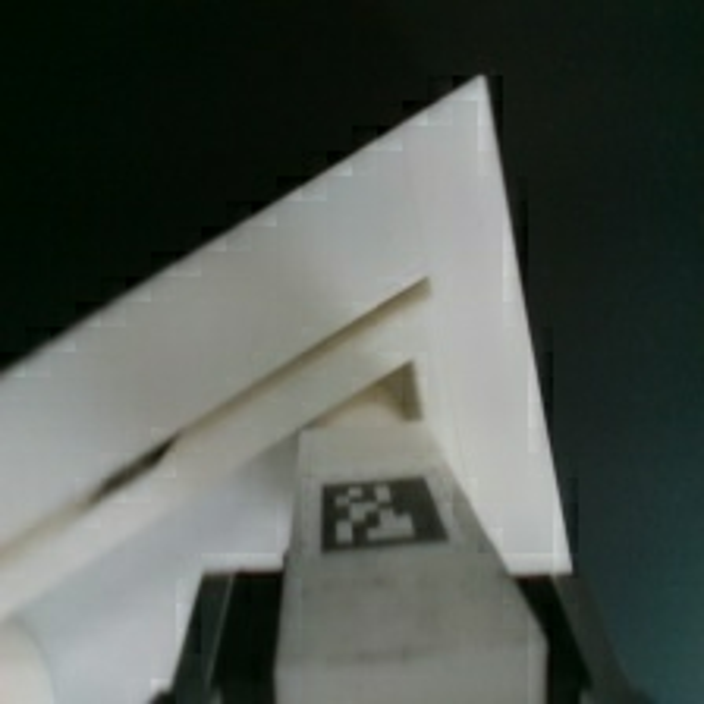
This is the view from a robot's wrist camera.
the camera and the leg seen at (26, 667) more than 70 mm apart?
Yes
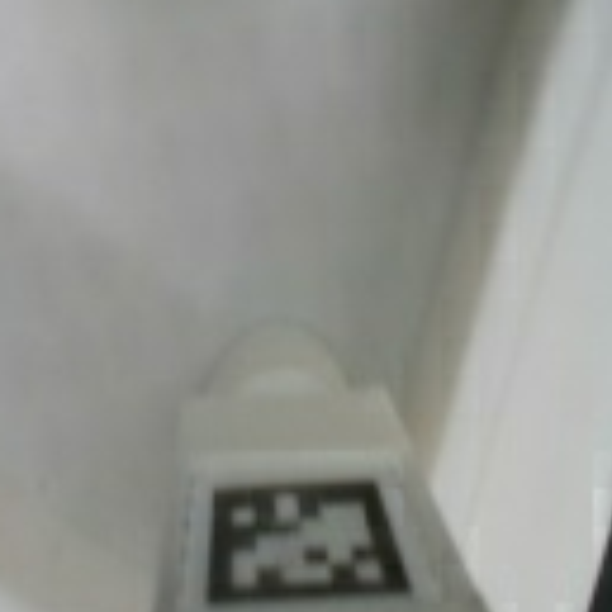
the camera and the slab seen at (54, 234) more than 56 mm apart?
Yes
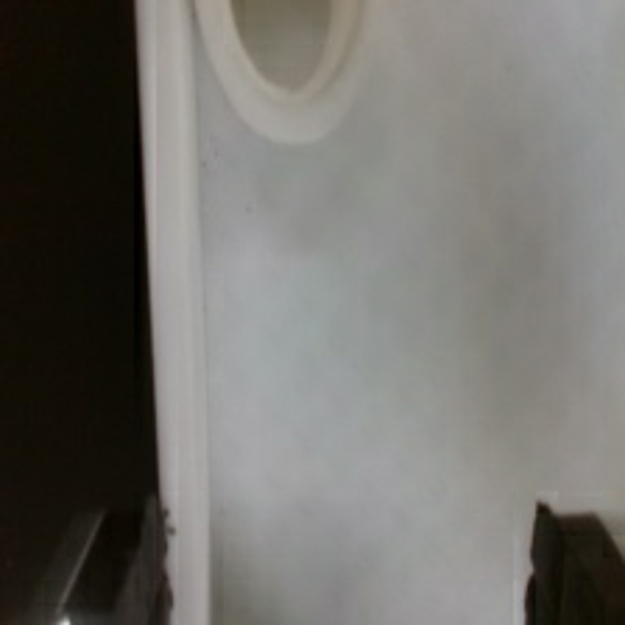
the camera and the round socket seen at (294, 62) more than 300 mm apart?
No
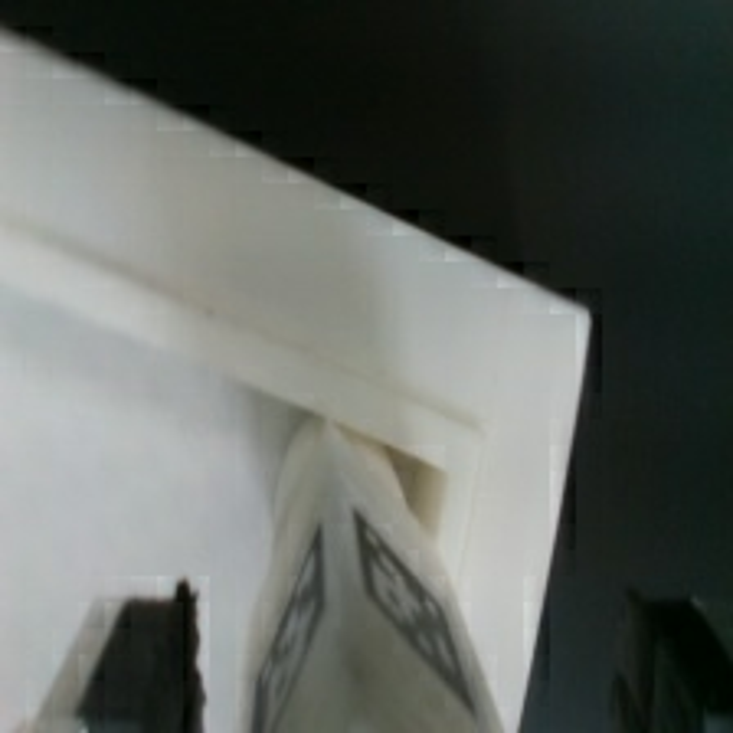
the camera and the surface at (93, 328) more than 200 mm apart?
No
